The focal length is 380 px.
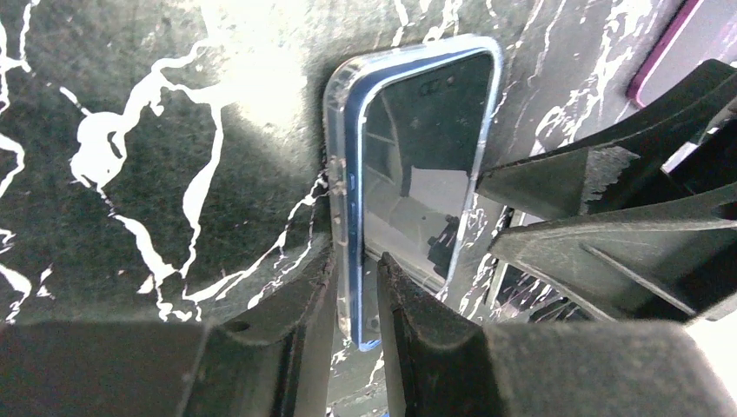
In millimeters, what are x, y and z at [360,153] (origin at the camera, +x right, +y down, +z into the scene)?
(0, -19, 122)

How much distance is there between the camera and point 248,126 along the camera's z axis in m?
0.114

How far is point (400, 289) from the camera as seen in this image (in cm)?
9.8

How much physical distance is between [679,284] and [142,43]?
0.208 m

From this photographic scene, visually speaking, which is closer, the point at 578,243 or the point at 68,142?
the point at 68,142

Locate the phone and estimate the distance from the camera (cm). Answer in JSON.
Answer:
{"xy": [426, 156], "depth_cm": 14.9}

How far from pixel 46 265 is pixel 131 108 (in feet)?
0.166

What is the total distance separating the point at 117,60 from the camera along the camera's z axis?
0.086m

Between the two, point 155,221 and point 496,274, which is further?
point 496,274

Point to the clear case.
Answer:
[334, 174]

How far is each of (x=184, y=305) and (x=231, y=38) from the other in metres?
0.094

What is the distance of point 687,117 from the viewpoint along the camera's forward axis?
0.169m

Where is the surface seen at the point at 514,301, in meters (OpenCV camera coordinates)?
(0.147, 0.086, 0.362)

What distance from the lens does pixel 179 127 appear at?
0.102 m

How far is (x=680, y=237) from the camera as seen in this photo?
143mm

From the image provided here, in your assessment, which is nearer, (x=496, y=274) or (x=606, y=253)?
(x=606, y=253)

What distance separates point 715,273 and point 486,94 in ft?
0.371

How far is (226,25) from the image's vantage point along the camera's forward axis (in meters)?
0.095

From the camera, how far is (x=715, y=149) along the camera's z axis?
17.2 cm
